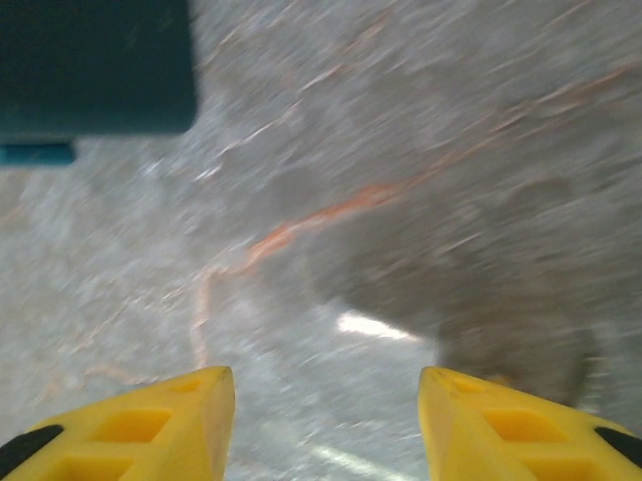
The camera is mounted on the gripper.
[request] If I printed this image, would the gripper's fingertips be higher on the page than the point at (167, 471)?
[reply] yes
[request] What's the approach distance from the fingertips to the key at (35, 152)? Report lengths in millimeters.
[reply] 81 mm
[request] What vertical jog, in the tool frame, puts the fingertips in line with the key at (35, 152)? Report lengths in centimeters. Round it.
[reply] up 4 cm
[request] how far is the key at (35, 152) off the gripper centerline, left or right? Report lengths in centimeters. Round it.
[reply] left 11 cm
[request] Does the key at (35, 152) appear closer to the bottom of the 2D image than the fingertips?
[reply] no
